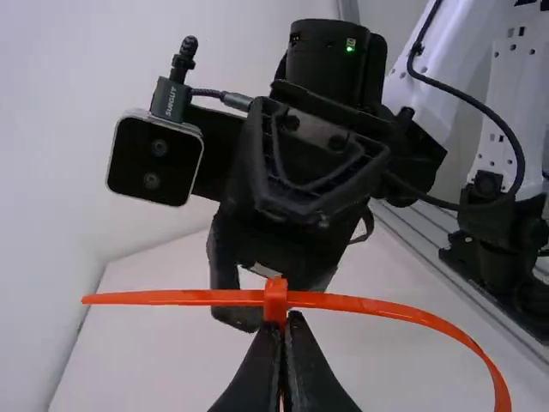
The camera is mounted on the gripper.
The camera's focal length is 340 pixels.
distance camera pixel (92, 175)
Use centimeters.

82.7cm.

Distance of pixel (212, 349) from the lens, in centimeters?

55.2cm.

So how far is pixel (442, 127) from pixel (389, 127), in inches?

5.4in.

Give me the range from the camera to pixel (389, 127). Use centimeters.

16.7cm.

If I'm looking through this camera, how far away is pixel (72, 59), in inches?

28.3in.

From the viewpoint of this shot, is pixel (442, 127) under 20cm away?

Nope.

